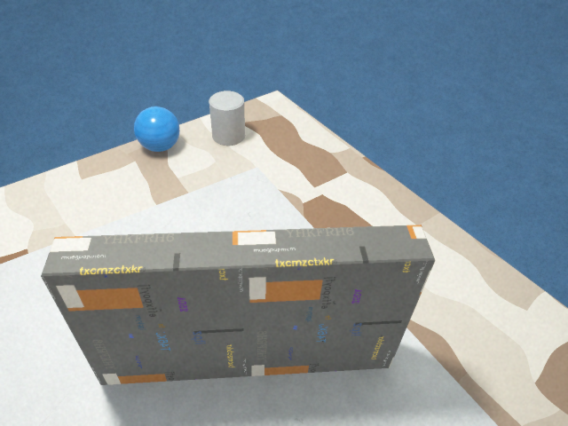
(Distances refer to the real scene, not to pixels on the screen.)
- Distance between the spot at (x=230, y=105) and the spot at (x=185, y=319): 23.6 centimetres
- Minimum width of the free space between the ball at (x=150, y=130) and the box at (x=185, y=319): 18.6 centimetres
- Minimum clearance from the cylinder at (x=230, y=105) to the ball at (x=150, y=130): 2.9 centimetres
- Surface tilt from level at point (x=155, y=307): 90 degrees
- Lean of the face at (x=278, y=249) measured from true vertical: 90 degrees
